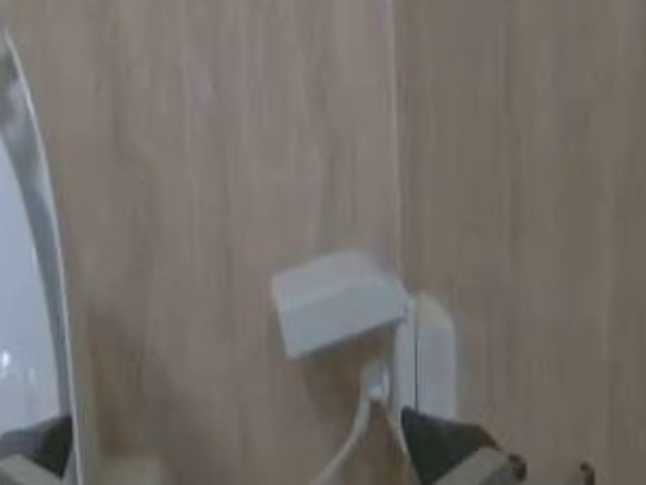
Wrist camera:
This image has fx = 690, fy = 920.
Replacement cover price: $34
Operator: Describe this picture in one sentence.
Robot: A blurry close-up shows a white outlet-like fixture with its flap raised and a white cord below it, on a light brown wood-grain surface, with dark gripper tips at the bottom and a shiny curved white object on the left.
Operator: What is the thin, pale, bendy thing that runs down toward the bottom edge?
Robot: A white cord
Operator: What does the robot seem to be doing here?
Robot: Possibly plugging in or unplugging a cord
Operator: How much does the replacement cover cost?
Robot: $34
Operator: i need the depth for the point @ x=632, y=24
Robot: 14.6 inches
